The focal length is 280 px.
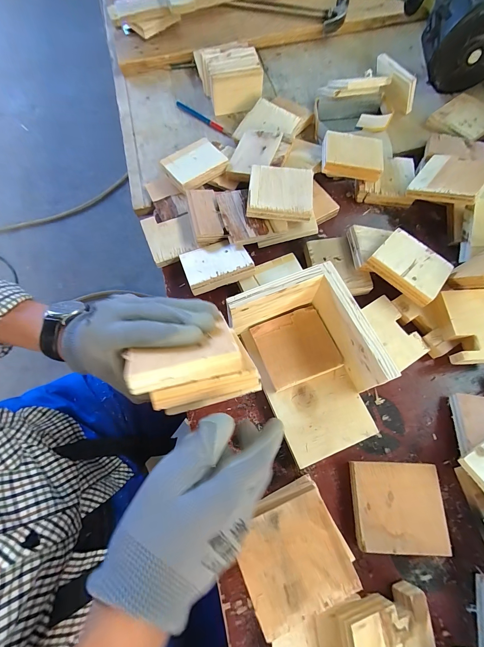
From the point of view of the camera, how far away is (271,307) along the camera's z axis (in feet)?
1.10

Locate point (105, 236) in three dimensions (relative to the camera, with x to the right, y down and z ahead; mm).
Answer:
(-574, -365, 1191)

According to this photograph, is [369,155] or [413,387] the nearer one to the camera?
[413,387]

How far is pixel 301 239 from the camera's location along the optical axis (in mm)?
429

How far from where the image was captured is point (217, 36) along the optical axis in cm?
60.9

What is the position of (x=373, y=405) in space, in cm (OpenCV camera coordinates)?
(16.6, 10.4, 34.6)

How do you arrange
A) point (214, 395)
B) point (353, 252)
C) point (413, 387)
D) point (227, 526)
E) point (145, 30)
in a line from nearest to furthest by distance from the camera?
point (227, 526), point (214, 395), point (413, 387), point (353, 252), point (145, 30)

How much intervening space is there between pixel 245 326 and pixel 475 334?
275mm

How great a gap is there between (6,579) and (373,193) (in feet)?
2.01

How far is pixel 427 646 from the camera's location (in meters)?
0.24

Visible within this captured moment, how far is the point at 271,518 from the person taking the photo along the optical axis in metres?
0.25

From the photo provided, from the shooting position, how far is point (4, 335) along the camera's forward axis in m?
0.30

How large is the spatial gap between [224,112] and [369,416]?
0.59 metres

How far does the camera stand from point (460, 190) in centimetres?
39.1

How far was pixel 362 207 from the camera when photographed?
46.6 cm

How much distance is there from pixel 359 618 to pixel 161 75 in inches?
34.89

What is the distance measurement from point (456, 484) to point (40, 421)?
1.708 ft

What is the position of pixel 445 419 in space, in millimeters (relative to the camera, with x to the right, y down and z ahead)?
(249, 118, 337)

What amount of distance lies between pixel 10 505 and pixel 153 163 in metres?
0.52

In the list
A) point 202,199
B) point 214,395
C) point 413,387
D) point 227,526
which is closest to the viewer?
point 227,526

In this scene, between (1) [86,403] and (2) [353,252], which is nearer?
(2) [353,252]

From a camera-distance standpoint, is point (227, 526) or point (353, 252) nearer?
point (227, 526)

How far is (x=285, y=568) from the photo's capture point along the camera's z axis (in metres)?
0.23
